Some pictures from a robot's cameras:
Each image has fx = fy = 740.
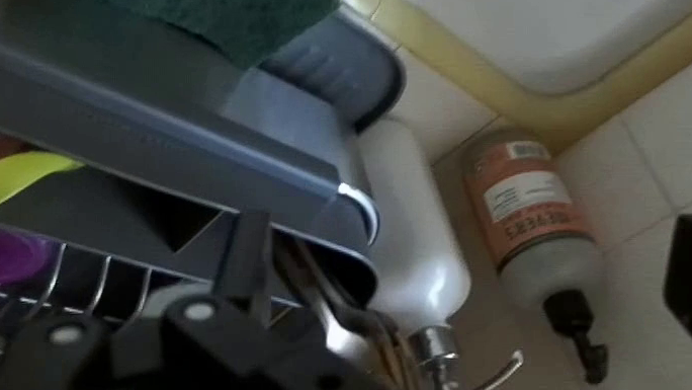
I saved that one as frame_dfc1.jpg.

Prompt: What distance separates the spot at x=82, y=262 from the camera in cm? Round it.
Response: 48

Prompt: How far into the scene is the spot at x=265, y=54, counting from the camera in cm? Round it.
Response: 36

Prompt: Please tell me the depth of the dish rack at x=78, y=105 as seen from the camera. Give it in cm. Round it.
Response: 28

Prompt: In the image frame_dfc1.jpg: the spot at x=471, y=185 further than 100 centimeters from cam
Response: No

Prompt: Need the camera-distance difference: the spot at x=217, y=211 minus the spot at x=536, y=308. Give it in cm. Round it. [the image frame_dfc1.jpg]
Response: -18

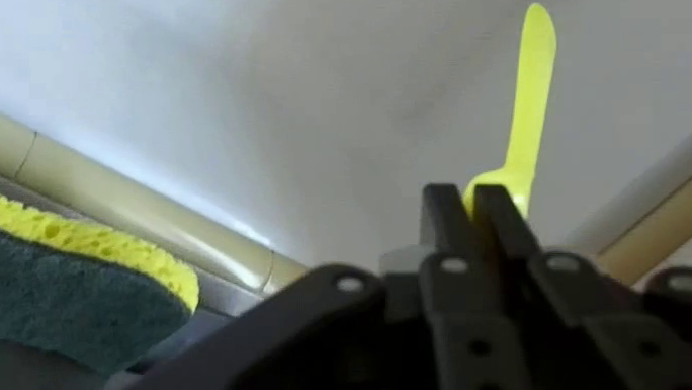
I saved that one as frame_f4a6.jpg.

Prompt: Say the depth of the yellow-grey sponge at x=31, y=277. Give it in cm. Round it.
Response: 30

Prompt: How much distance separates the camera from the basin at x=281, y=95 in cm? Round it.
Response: 55

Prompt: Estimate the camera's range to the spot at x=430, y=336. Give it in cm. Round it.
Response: 10

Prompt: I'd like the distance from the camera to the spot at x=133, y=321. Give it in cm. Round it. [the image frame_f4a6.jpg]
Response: 33

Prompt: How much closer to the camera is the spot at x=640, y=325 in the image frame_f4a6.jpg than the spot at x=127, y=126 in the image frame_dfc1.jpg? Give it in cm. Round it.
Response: 19

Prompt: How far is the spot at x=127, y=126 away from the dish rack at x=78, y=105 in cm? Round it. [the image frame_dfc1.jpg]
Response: 2

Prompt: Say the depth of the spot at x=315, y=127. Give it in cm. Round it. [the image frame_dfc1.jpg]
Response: 39

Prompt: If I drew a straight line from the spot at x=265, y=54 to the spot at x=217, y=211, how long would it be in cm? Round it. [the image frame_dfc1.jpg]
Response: 9

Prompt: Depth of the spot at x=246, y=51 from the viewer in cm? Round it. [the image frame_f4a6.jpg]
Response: 53

